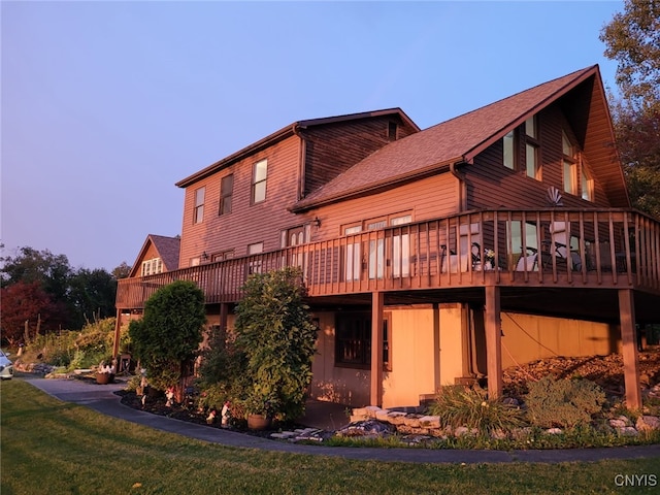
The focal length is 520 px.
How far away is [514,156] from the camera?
1348 cm

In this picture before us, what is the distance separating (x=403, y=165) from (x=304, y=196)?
3.89 metres

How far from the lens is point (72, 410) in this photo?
11266 millimetres

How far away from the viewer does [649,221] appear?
9.38 metres

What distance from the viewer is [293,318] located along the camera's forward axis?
10.5 m

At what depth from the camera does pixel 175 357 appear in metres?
12.6

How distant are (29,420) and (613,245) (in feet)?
38.3

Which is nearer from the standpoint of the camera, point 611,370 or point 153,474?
point 153,474

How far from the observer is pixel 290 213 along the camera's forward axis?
1653 centimetres

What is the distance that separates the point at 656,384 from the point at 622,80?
12.6 meters

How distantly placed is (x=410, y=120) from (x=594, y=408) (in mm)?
13855

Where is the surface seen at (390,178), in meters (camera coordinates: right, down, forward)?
(1.48, -1.68, 12.60)

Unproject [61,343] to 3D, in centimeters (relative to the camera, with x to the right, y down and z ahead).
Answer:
(-1363, 489, 2612)

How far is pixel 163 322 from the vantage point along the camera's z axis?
1265 cm

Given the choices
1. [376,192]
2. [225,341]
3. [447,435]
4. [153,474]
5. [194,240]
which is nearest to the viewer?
[153,474]

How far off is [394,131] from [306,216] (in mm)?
5739

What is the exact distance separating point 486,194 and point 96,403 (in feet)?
34.4

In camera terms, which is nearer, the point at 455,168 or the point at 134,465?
the point at 134,465

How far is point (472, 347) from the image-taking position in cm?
1148

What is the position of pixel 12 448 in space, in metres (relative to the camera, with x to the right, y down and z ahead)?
(-5.25, 3.32, 8.53)

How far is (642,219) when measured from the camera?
9125mm

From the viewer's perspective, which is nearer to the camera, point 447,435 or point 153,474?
point 153,474

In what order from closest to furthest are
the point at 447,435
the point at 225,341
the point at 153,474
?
the point at 153,474, the point at 447,435, the point at 225,341
